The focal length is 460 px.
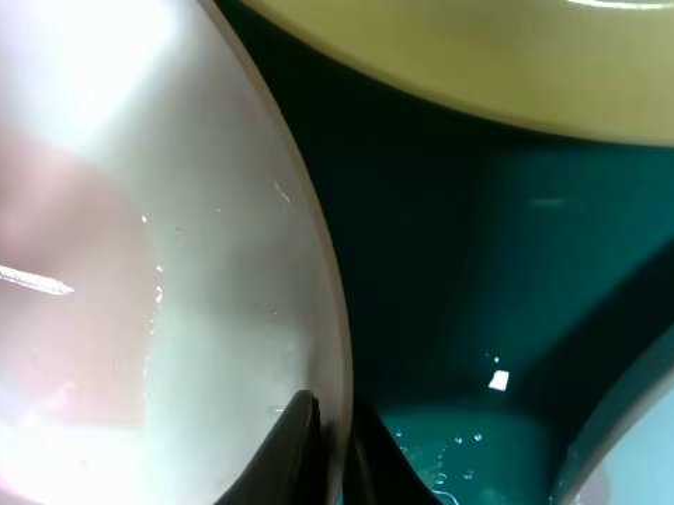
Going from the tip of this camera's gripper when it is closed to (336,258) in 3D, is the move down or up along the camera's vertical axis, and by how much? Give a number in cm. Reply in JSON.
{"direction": "up", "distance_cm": 3.3}

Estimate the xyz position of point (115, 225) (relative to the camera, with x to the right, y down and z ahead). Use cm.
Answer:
(-4.6, -0.6, 9.3)

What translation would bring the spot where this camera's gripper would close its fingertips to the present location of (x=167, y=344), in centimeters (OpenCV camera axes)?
(-3.6, -1.4, 0.6)

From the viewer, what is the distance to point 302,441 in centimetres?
7.1

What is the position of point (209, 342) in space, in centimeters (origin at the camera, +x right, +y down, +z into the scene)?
(-2.7, 2.0, 9.8)

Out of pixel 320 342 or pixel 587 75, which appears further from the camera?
pixel 320 342

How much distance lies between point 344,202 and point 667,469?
7.9 cm

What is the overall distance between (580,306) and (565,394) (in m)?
0.019

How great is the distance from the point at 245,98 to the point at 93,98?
31 millimetres

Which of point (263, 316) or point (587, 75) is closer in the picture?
point (587, 75)

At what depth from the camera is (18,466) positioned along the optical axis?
0.413ft

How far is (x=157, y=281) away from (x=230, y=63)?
0.047m

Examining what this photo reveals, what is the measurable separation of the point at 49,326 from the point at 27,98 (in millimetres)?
52

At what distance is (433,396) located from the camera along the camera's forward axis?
0.307 ft

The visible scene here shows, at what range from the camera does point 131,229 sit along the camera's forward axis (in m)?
0.093

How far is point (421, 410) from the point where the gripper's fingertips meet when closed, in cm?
2.0

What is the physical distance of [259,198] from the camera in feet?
0.275

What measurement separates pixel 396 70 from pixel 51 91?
0.066 m

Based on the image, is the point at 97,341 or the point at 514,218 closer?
the point at 514,218

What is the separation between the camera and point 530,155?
0.077 m

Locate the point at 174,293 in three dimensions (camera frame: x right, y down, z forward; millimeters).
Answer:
(-34, 9, 96)

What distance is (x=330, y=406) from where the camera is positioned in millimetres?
91

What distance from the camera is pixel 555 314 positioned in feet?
0.274

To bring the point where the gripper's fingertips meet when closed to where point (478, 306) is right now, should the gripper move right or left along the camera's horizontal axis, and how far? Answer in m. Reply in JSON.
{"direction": "right", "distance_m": 0.028}

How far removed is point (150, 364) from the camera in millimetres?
103
